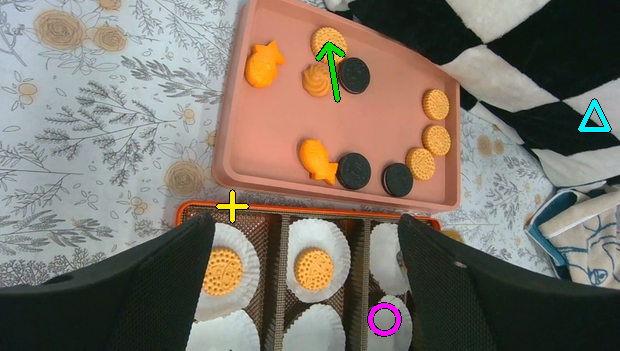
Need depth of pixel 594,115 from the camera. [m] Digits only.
0.435
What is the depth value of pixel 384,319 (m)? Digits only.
0.411
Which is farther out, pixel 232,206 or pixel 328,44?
pixel 328,44
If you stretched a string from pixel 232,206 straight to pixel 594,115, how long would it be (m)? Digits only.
0.504
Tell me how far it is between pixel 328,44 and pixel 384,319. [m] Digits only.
0.362
